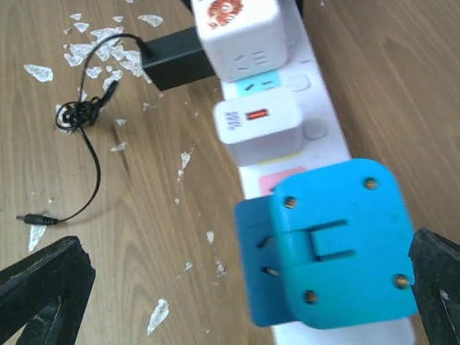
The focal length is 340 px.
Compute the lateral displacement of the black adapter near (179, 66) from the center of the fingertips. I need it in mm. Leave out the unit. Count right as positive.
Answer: -53
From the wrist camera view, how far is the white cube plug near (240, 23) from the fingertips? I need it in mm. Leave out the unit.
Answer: 170
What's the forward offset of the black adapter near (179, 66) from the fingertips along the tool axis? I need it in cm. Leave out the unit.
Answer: 18.3
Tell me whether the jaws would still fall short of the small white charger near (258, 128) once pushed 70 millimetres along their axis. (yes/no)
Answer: yes
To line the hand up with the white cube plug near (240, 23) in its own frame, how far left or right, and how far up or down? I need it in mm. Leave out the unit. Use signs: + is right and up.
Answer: [-6, 40]
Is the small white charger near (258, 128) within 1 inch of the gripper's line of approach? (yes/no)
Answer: yes
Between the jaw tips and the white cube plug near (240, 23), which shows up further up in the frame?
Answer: the white cube plug near (240, 23)
